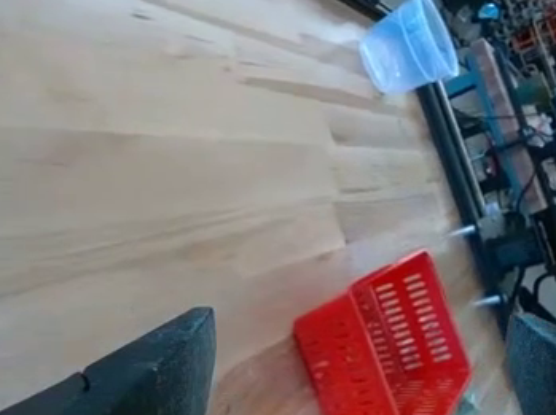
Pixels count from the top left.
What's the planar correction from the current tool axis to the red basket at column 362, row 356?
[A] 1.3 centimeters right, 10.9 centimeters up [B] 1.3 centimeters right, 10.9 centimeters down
B

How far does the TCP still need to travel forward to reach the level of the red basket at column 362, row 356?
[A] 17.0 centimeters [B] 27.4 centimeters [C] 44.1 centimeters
A

